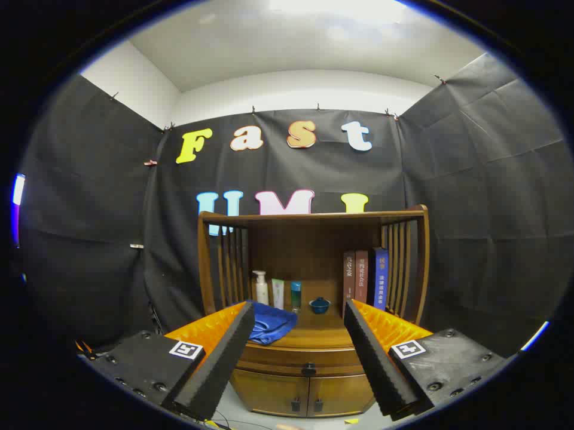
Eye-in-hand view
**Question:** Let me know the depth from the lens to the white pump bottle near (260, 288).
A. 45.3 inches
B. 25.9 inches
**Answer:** B

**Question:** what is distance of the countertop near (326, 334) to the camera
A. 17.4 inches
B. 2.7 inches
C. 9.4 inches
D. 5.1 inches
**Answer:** A

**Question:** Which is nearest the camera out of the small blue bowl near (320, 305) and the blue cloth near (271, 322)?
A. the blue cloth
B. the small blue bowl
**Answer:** A

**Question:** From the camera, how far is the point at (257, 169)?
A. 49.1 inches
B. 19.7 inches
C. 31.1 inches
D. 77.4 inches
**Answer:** A

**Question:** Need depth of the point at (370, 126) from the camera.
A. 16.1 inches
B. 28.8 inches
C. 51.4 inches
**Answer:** C

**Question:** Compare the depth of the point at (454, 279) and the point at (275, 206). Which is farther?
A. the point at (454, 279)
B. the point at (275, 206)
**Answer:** B

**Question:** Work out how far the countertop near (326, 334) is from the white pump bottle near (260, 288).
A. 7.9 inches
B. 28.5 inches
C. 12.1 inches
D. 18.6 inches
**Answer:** C

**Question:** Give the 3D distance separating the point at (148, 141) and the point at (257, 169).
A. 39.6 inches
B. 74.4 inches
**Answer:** A

